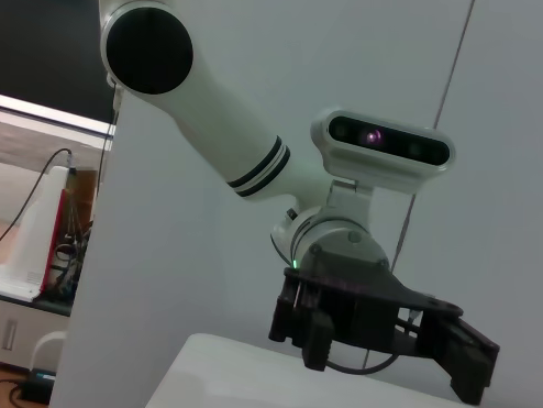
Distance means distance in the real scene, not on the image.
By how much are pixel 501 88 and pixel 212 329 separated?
0.47m

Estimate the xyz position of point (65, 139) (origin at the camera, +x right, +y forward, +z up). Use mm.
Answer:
(-1681, 5537, 532)

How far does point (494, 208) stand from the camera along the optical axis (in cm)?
81.3

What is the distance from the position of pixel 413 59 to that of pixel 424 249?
0.23m

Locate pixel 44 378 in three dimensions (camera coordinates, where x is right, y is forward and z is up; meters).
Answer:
(-0.671, 2.033, -0.518)

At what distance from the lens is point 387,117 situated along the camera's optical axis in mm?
799

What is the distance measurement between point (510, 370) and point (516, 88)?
353 millimetres

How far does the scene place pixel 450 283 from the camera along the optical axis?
83.1 cm

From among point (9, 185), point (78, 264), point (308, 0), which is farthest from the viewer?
point (9, 185)

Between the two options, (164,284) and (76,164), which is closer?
(164,284)

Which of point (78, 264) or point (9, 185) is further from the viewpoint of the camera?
point (9, 185)

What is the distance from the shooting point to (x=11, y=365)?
2.11 m

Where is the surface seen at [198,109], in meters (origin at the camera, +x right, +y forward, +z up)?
(-0.053, 0.485, 0.069)

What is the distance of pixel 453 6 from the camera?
2.534ft

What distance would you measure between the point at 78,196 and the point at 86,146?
11.369ft

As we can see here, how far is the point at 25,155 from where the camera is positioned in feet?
17.58

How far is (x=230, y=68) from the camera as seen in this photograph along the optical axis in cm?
80.2

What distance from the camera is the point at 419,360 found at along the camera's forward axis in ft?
2.78

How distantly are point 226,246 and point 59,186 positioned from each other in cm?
142.7

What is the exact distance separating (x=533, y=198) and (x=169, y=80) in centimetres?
52.8

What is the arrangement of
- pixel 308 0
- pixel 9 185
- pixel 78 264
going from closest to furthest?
pixel 308 0
pixel 78 264
pixel 9 185

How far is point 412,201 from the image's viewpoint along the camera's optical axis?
81.5cm

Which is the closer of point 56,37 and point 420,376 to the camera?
point 420,376
